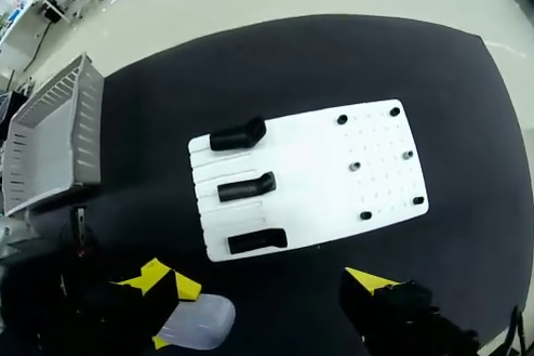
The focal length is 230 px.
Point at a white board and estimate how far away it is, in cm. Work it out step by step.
Pixel: (314, 154)
Edge pixels: (294, 114), (321, 242)
Apparent size = sqrt((321 - 294)**2 + (242 - 114)**2) = 131 px
Actual size ~ 16.1 cm
Depth = focal length * actual size / apparent size = 230 * 16.1 / 131 = 28.3 cm
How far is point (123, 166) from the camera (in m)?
0.30
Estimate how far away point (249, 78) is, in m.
0.29
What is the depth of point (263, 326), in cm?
26.3
